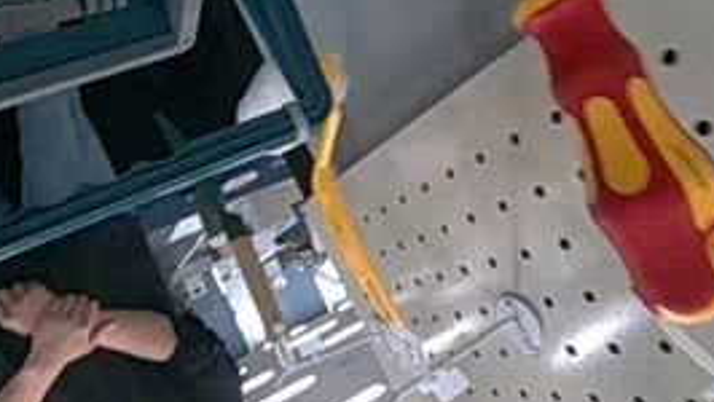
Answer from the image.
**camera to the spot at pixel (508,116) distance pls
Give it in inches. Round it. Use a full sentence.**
Relative to the camera, the spot at pixel (508,116) sits at a depth of 12 inches.

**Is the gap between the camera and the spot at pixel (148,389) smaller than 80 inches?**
Yes.

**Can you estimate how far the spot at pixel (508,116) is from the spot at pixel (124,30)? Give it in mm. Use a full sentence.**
The spot at pixel (508,116) lies at a distance from the spot at pixel (124,30) of about 234 millimeters.

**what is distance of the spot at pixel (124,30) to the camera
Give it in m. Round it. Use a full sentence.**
The spot at pixel (124,30) lies at roughly 0.36 meters from the camera.

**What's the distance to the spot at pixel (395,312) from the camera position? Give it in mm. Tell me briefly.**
The spot at pixel (395,312) sits 302 millimeters from the camera.

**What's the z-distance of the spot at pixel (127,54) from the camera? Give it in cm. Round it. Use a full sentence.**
The distance from the camera to the spot at pixel (127,54) is 36 centimeters.

